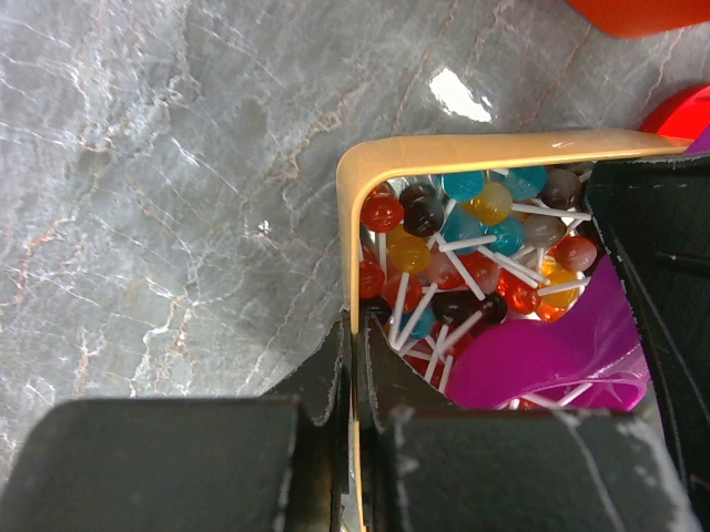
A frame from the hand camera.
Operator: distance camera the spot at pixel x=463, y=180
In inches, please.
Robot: 6
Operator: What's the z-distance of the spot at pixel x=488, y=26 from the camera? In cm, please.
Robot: 15
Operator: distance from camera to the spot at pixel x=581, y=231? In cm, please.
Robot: 17
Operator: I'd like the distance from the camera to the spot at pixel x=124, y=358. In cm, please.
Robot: 18
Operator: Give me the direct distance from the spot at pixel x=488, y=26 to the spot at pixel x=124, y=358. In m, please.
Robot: 0.19
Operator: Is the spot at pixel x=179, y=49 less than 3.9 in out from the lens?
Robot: nope
